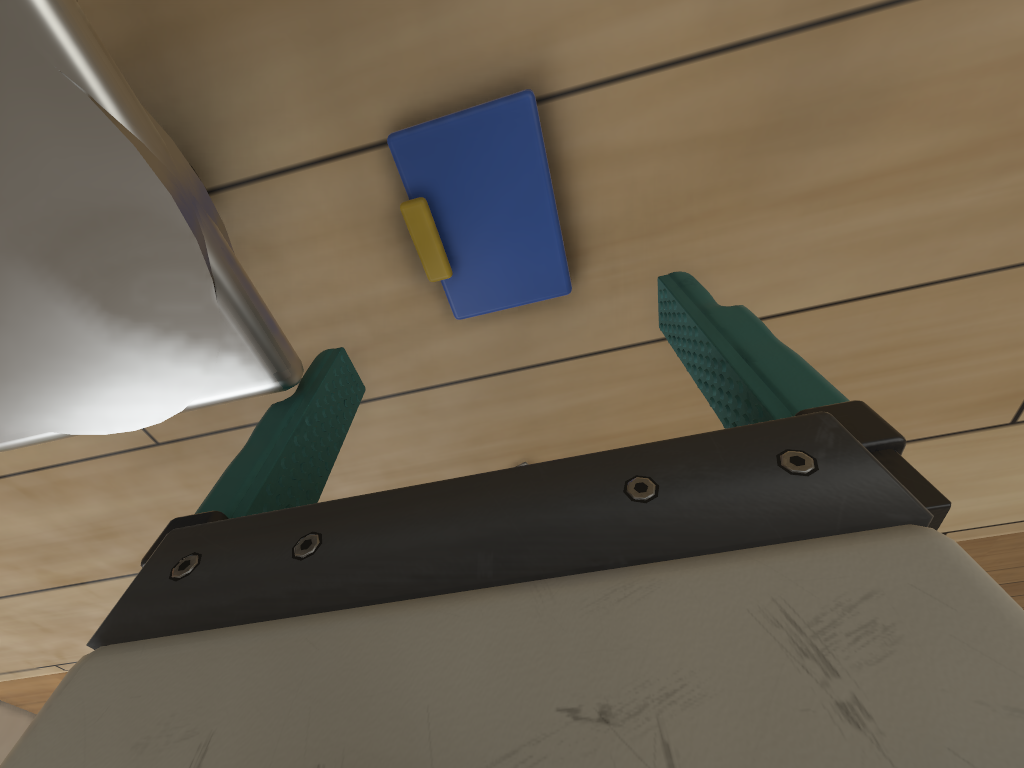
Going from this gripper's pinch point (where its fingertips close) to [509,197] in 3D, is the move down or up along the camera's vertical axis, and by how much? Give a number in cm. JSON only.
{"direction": "up", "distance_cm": 4.8}

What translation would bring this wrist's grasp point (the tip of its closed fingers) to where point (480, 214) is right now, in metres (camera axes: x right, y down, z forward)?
(-0.007, -0.043, -0.001)

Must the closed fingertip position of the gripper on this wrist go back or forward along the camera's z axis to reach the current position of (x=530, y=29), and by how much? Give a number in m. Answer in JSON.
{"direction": "back", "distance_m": 0.025}

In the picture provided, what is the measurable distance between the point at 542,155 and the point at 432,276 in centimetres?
5.7

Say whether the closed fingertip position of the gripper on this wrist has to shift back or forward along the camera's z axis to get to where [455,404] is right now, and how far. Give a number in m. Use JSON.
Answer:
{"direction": "forward", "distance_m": 0.057}

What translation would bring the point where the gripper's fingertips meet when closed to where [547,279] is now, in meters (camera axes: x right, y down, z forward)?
(0.018, -0.024, 0.012)

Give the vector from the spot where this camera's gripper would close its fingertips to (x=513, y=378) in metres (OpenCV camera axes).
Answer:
(0.005, 0.014, 0.049)

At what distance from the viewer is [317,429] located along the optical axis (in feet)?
0.409

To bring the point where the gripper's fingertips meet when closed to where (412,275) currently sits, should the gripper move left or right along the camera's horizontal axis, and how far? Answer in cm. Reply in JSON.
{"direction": "left", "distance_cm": 3.6}

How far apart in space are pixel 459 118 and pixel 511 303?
65 millimetres

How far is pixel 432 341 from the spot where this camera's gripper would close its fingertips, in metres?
0.048

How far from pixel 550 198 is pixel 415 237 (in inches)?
1.95

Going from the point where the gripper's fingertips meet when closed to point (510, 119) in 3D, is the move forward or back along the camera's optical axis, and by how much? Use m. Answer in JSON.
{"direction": "back", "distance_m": 0.019}

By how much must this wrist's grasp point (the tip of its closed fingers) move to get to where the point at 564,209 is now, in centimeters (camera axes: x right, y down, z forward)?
(2.4, -4.8, 0.5)

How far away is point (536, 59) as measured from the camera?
0.131 m

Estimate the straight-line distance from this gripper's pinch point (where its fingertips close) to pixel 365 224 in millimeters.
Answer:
66

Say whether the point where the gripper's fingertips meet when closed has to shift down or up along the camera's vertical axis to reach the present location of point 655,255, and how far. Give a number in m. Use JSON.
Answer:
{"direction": "up", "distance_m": 0.034}

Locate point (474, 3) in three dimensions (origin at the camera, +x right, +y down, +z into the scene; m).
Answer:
(-0.011, -0.111, 0.123)

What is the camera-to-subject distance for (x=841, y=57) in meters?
0.133

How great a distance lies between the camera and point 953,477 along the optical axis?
0.827ft
